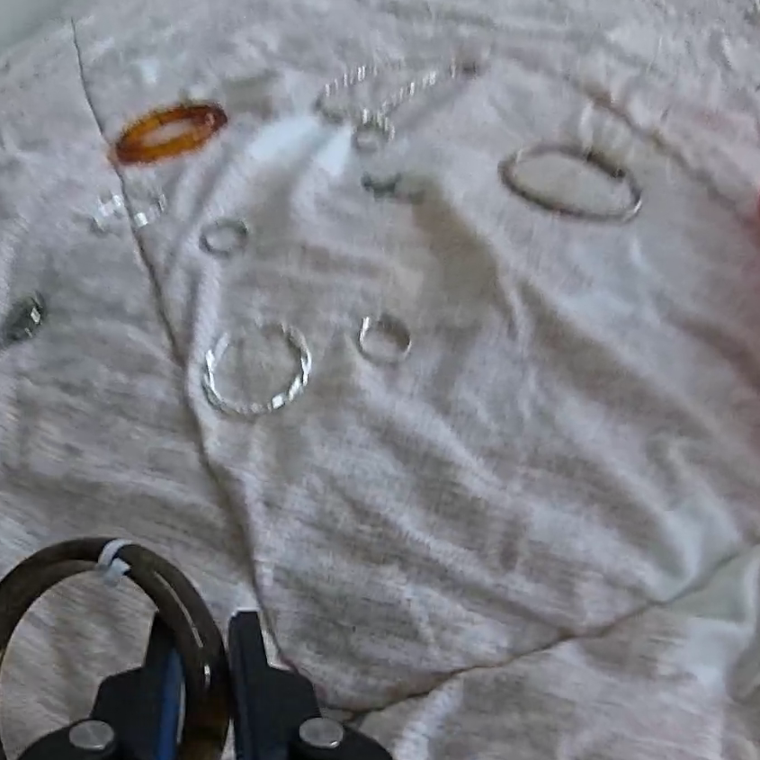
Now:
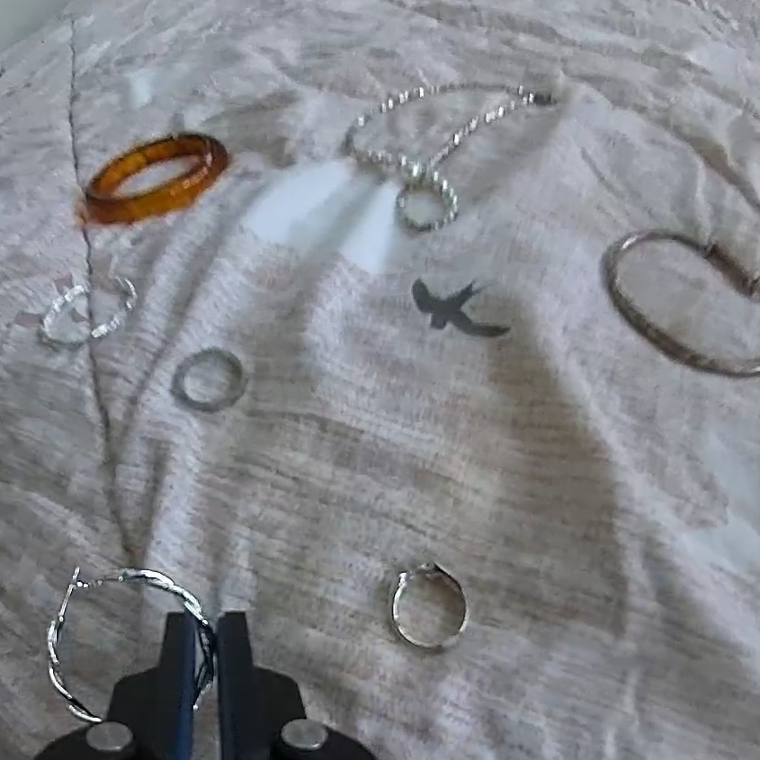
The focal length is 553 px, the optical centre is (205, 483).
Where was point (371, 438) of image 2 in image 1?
[336, 253]
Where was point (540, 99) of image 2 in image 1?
[466, 68]
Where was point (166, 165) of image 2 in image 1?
[177, 125]
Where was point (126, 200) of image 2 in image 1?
[149, 147]
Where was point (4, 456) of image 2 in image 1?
[69, 305]
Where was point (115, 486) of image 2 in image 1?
[161, 301]
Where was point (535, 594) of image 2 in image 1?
[452, 326]
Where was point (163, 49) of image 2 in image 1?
[165, 43]
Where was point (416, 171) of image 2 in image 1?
[366, 117]
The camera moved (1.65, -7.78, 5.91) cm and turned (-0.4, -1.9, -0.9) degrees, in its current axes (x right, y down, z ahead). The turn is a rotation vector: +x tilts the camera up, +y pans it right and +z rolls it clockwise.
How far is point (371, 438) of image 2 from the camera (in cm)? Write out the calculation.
Same point in image 1: (336, 253)
Lens distortion: too large to triangulate
Estimated depth ≈ 13.7 cm
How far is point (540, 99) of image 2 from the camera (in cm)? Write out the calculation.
Same point in image 1: (466, 68)
Lens distortion: too large to triangulate
Estimated depth ≈ 18.4 cm
